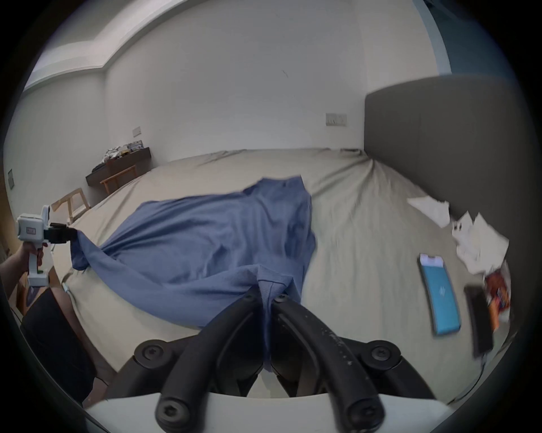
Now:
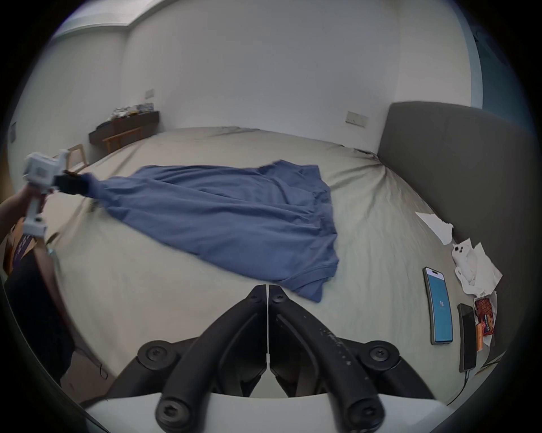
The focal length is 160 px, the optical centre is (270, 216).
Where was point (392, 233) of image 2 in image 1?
[380, 228]
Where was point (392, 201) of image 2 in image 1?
[380, 194]
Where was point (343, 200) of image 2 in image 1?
[327, 205]
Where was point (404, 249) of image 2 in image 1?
[394, 241]
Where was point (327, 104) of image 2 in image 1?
[306, 111]
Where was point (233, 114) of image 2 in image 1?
[219, 139]
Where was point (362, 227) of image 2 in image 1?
[346, 228]
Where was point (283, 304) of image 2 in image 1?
on the gripper
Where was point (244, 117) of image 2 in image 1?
[229, 139]
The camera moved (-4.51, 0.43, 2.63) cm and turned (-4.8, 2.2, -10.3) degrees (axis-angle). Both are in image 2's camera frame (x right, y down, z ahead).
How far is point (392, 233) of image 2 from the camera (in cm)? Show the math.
Same point in image 1: (380, 228)
Lens distortion: too large to triangulate
Depth by eye ≈ 29.6 cm
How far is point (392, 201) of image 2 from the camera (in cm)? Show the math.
Same point in image 1: (380, 194)
Lens distortion: too large to triangulate
Depth by eye ≈ 42.6 cm
